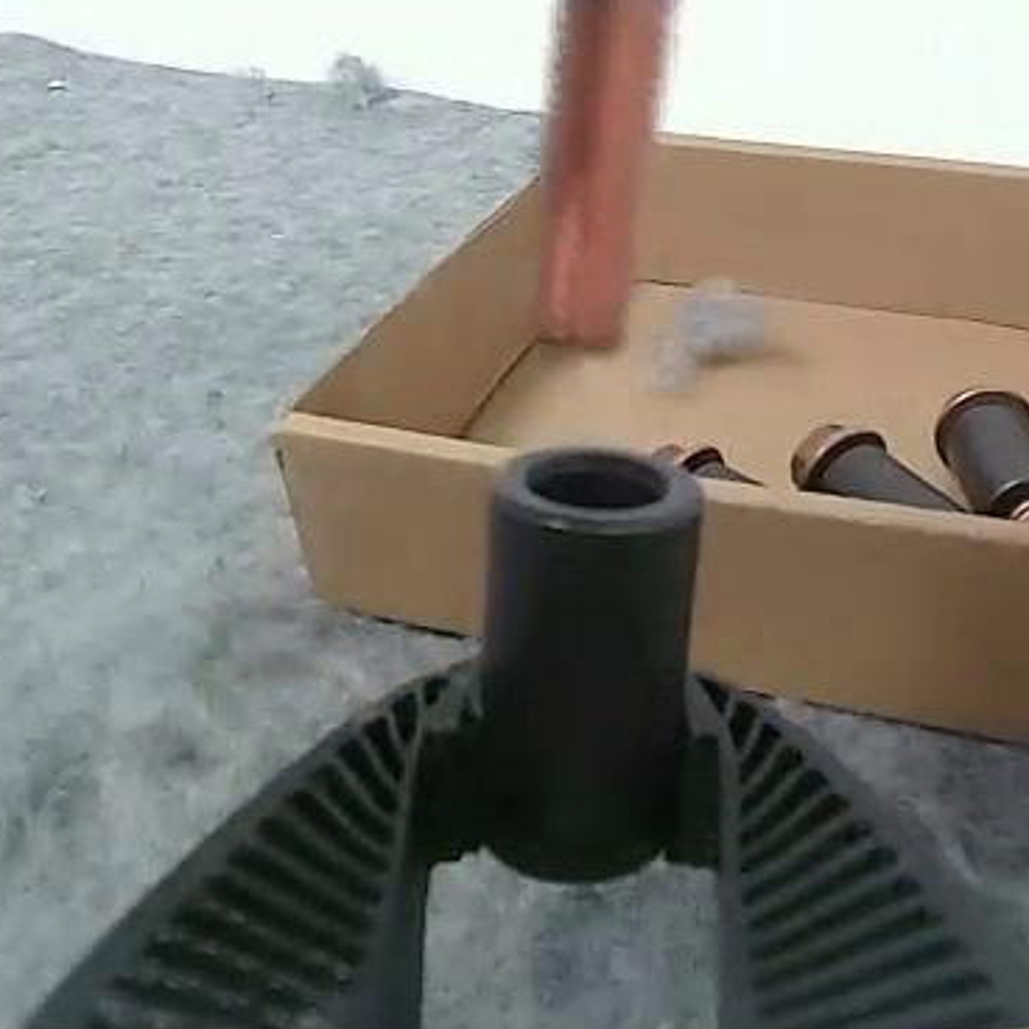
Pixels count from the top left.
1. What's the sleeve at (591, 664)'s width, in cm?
1.8 centimetres
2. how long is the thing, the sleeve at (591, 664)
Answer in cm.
3.9 centimetres
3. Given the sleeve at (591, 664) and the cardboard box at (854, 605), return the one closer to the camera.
The sleeve
